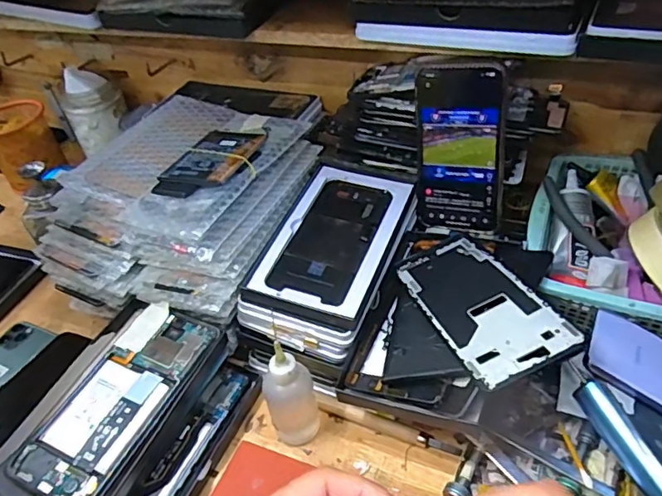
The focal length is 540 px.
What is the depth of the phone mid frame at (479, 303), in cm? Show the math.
Opposite edges: (414, 256), (542, 367)
Real size ≈ 12.6 cm
Size in pixels = sqrt((542 - 414)^2 + (367 - 256)^2) = 169 px
Depth = focal length * real size / size in pixels = 540 * 12.6 / 169 = 40.3 cm
